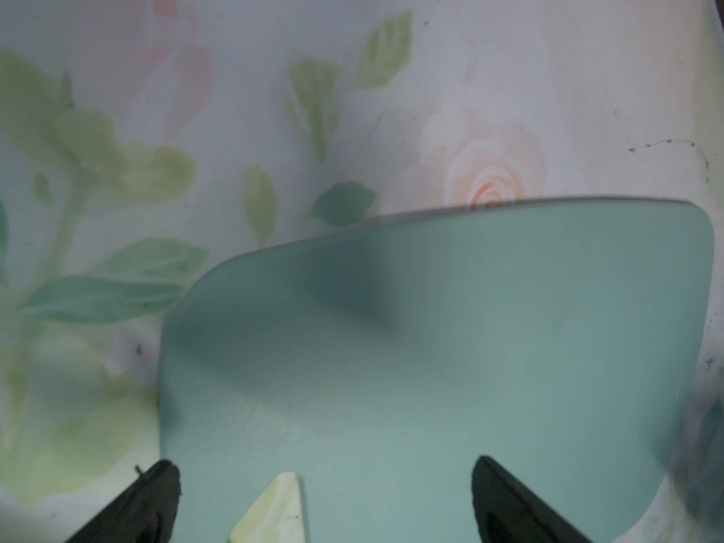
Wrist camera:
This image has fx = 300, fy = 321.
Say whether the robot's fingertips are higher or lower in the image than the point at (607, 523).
higher

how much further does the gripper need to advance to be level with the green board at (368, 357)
0.045 m

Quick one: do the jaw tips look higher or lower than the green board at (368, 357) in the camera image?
lower

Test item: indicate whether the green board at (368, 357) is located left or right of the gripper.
right

